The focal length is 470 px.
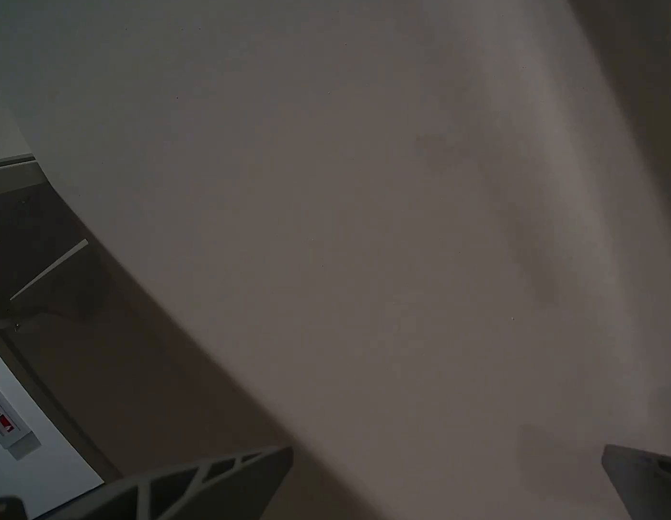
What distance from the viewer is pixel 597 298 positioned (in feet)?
0.878

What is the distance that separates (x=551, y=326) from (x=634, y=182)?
0.102 m

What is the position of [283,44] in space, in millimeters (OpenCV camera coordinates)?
(-30, -118, 268)

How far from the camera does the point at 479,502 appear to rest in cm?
32.2

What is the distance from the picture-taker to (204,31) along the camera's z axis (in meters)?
0.274

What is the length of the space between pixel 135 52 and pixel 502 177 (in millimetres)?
223

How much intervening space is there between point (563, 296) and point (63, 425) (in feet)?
2.491

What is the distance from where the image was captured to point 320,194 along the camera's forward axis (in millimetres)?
285

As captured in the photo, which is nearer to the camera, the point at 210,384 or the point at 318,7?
the point at 318,7

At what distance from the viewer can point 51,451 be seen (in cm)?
294.8

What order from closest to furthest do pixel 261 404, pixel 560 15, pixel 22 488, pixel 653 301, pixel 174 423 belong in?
1. pixel 560 15
2. pixel 653 301
3. pixel 261 404
4. pixel 174 423
5. pixel 22 488

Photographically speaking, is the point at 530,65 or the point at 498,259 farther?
the point at 498,259

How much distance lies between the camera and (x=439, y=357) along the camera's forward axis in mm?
297

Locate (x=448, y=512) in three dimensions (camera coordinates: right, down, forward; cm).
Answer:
(8.2, 19.5, 32.9)

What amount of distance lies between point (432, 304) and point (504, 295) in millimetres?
46

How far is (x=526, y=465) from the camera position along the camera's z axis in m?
0.307

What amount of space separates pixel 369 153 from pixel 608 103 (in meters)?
0.138

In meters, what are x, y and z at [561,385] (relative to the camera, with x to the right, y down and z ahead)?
(0.151, 0.083, 0.286)

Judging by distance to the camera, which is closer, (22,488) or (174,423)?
(174,423)

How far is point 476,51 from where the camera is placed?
0.249 m

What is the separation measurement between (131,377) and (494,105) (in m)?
0.613

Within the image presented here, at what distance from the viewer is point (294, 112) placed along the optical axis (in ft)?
0.906

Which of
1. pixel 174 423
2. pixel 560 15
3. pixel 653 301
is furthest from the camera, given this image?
pixel 174 423
